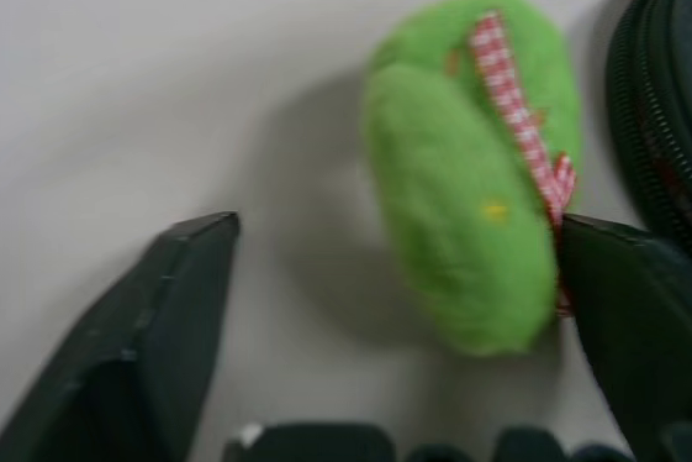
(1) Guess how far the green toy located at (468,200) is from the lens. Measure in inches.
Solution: Close to 3.0 inches.
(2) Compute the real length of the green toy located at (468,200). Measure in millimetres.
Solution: Around 72 millimetres, longest side.
